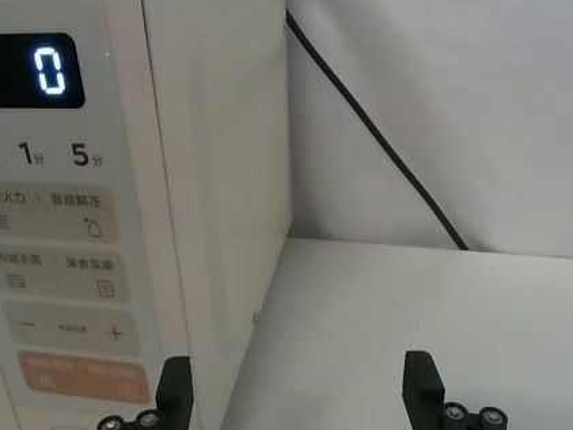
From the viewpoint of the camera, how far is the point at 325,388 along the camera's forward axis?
339mm

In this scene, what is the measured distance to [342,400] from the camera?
0.33 metres

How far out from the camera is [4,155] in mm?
183

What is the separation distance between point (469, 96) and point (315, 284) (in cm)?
19.2

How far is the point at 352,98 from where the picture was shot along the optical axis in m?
0.45

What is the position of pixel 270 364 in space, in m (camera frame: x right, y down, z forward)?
(-0.011, 0.100, 0.361)

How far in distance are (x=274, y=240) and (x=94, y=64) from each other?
278 mm

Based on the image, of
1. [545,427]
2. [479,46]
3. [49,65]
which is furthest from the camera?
[479,46]

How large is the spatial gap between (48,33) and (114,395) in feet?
0.49

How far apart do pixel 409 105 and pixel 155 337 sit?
0.990ft

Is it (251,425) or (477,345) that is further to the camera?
(477,345)

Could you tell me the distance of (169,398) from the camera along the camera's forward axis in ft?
0.50

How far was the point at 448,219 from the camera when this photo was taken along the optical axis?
0.47 m

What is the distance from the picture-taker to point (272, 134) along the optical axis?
389 millimetres

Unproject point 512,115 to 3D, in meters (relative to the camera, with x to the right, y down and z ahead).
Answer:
(0.175, -0.077, 0.414)

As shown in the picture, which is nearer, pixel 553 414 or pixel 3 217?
pixel 3 217

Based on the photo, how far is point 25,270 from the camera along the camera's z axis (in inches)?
8.08

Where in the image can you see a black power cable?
(370,129)
